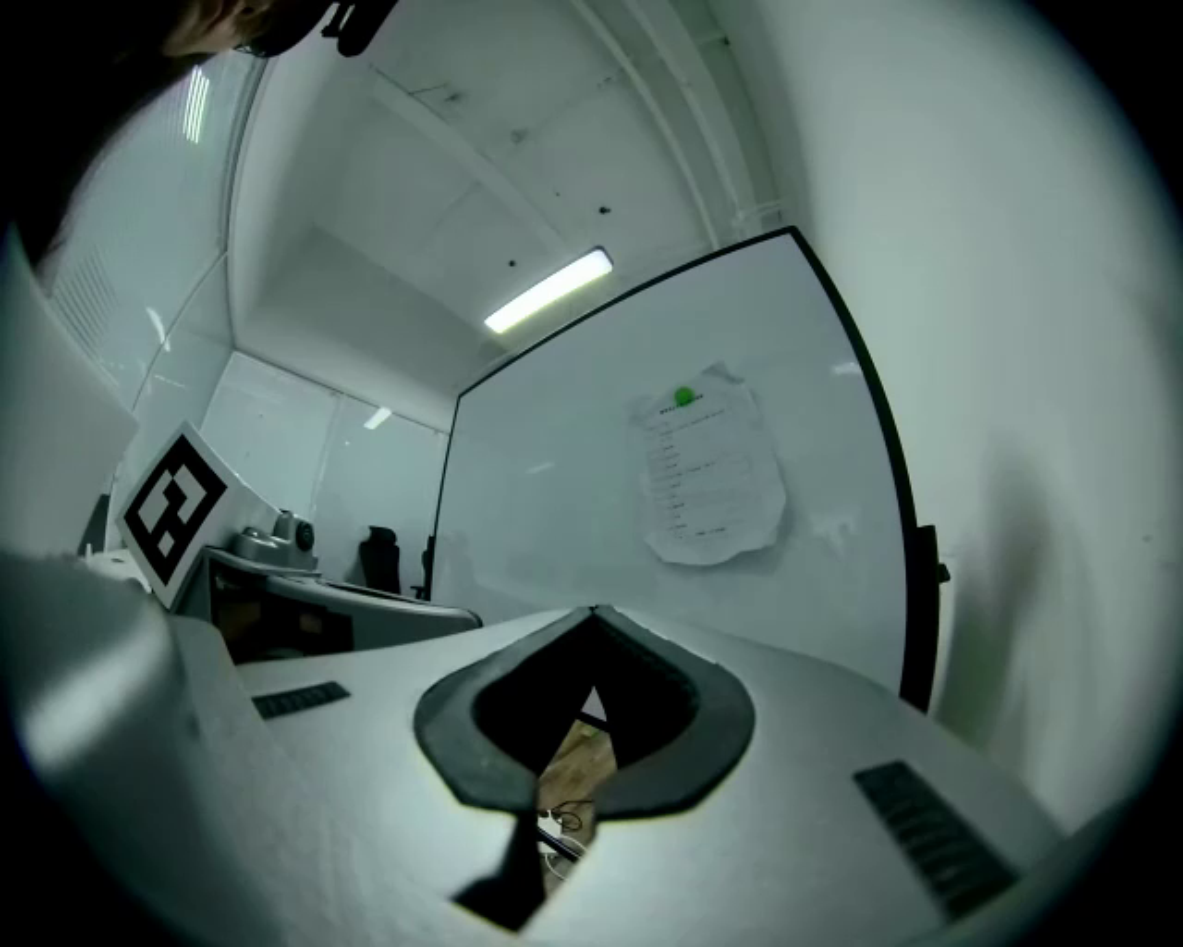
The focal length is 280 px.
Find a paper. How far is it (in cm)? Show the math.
Location: (707, 468)
Edge pixels: (640, 470), (777, 459)
Apparent size = √((777 − 640)² + (470 − 459)²) = 137 px
Actual size ≈ 20.9 cm
Depth = focal length × actual size ÷ apparent size = 280 × 20.9 ÷ 137 = 42.7 cm
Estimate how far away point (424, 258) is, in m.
2.190
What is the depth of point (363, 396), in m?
2.389
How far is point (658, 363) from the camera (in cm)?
49.8
